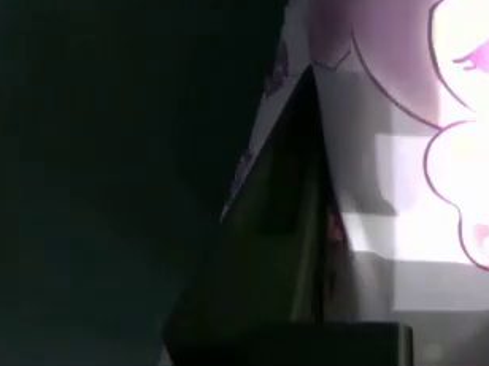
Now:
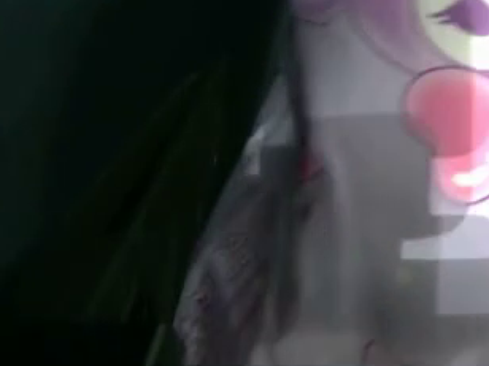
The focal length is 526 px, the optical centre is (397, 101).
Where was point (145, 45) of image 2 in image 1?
[133, 44]
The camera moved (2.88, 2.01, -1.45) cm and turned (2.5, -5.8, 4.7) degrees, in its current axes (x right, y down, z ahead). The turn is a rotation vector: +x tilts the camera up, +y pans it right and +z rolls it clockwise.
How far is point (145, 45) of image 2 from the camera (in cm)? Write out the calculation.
Same point in image 1: (133, 44)
Lens distortion: small
With the camera's turn undone = (133, 44) rotated by (-2.5, 5.8, -4.7) degrees = (195, 88)
Parallax in x = 195 - 145 = 50 px
Pixels from centre = 195 - 397 = -202 px
Depth = (focal length * move right - pixels from centre * move ahead) / parallax = (526 * 2.88 - (-202) * (-1.45)) / 50 = (1514.88 - 292.9) / 50 = 1221.98 / 50 = 24.4 cm
